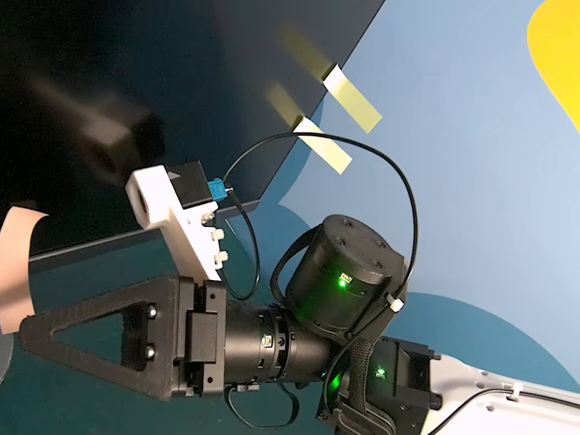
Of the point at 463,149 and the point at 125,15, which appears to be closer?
the point at 125,15

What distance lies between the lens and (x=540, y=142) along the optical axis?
1.855 feet

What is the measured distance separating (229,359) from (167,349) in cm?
3.8

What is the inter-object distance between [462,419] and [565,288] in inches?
16.80

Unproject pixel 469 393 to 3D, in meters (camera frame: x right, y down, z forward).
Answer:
(0.123, 0.114, 0.258)

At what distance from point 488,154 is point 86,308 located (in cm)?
56.8

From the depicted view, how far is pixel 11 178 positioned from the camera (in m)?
0.205

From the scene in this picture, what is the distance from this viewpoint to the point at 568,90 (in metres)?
0.544

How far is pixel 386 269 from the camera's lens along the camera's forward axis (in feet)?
0.800

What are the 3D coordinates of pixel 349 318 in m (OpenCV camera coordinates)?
(0.038, 0.061, 0.246)

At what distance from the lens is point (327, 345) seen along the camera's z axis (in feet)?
0.855

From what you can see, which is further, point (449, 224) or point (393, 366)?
point (449, 224)

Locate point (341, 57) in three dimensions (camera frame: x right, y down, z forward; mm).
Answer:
(46, -129, 389)

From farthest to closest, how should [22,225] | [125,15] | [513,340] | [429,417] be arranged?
[513,340]
[429,417]
[22,225]
[125,15]

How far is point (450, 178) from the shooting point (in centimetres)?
62.8

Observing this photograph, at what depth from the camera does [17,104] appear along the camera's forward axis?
0.181m

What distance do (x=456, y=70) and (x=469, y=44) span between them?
0.032 meters

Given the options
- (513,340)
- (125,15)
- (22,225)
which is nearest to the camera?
(125,15)

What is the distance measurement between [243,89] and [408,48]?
42.1 cm

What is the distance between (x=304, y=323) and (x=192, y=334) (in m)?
0.077

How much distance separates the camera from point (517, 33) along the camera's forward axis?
56.6cm

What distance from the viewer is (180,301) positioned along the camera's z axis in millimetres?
214

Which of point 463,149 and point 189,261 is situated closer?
point 189,261
